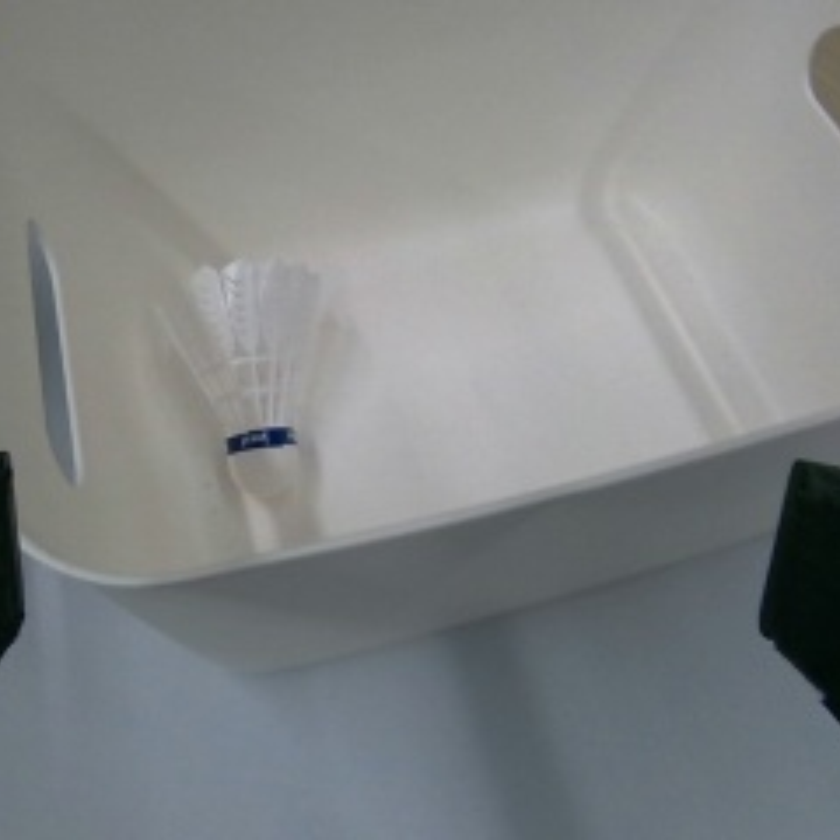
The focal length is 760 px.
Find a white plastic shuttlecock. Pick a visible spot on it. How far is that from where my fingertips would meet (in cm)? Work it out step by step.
Where the fingertips would meet: at (374, 464), depth ≈ 11.2 cm
White plastic shuttlecock: at (239, 341), depth ≈ 29.4 cm
Forward = object depth − fingertip depth = 29.4 − 11.2 = 18.2 cm
Right of the fingertips ≈ -3.7 cm
Down from the fingertips ≈ -3.7 cm
Total distance = √(forward² + right² + down²) = √(18.2² + (-3.7)² + (-3.7)²) = 18.9 cm
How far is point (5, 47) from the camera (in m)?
0.210
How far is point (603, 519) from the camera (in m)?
0.159
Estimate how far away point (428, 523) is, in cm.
13.0
